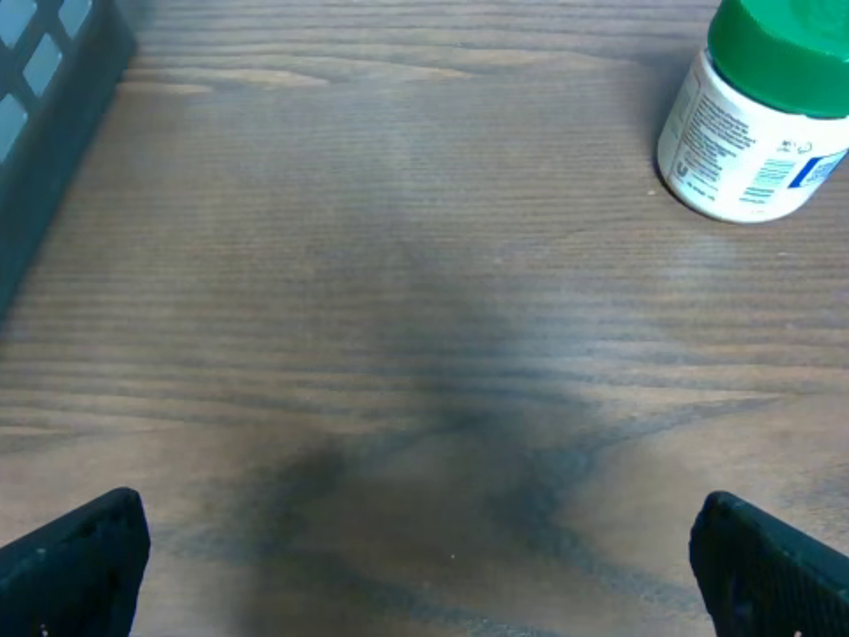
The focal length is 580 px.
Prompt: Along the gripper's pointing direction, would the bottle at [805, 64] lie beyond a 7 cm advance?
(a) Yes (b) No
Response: (a) Yes

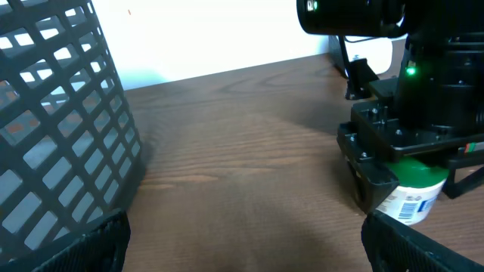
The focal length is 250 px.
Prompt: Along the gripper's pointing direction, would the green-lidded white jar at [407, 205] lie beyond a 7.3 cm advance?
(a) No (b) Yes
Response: (b) Yes

